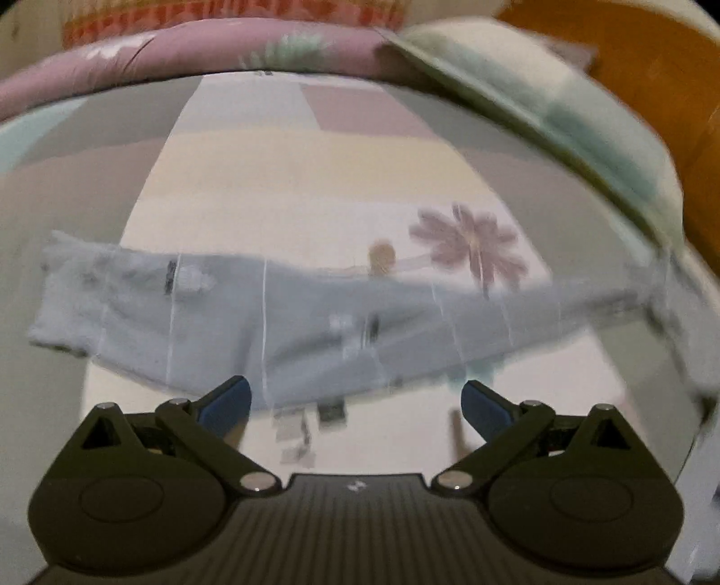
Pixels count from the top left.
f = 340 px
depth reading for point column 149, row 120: 31.5 centimeters
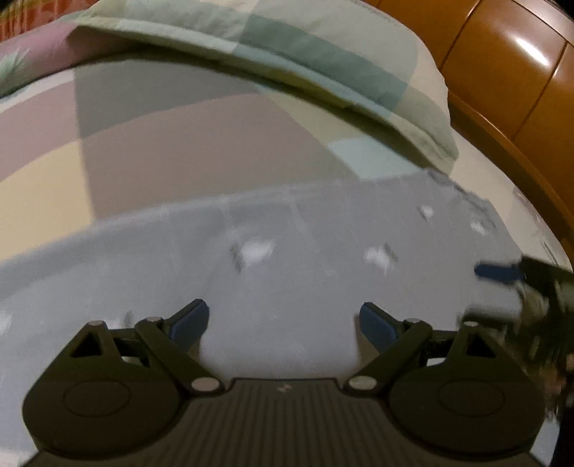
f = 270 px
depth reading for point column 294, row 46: 30.1 centimeters
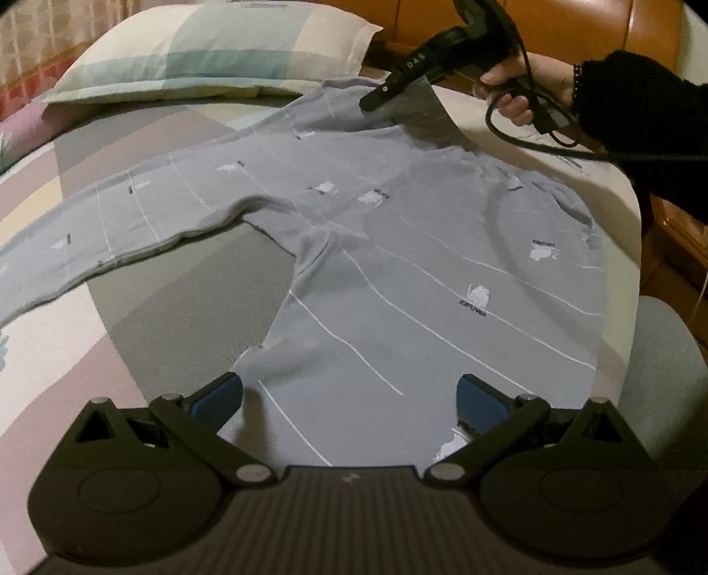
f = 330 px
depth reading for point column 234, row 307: 19.7 centimeters
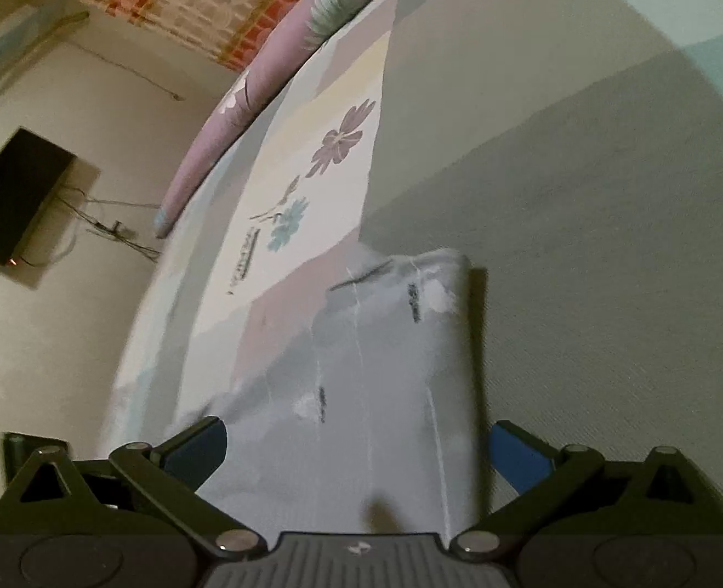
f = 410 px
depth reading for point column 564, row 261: 14.7 centimeters
